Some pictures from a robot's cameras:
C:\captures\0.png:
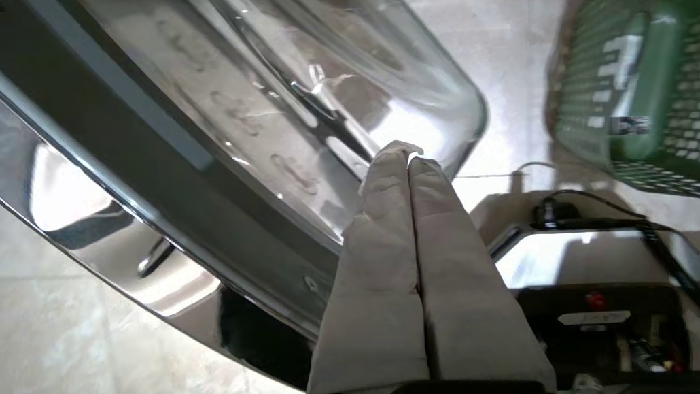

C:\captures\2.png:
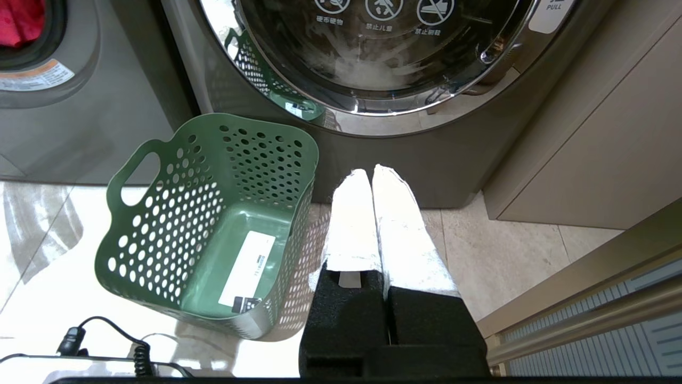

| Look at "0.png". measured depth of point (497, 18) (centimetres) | 87.3 |
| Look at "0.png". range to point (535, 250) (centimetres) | 71.0 |
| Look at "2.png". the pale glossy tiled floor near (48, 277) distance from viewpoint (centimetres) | 75.9 |
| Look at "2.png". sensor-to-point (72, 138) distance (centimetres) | 74.5 |
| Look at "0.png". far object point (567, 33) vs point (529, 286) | point (567, 33) |
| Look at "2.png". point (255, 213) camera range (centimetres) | 87.4 |
